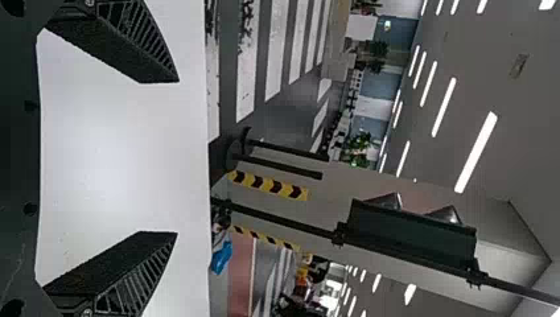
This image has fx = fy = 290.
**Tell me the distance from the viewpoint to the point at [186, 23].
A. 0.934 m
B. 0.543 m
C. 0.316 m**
B

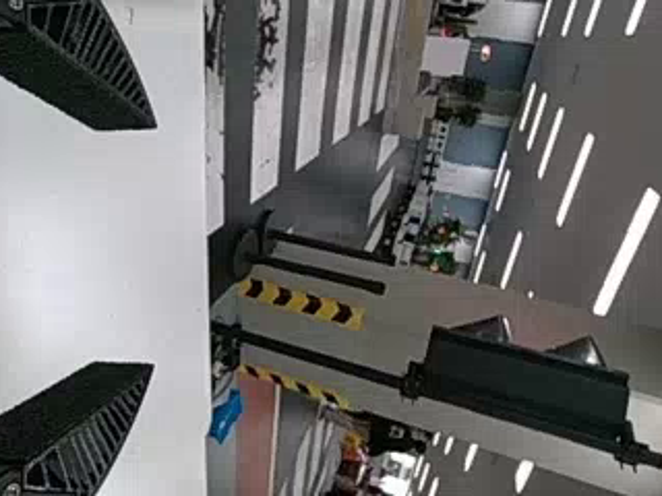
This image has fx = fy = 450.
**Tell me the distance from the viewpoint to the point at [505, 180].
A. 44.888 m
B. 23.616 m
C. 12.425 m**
C

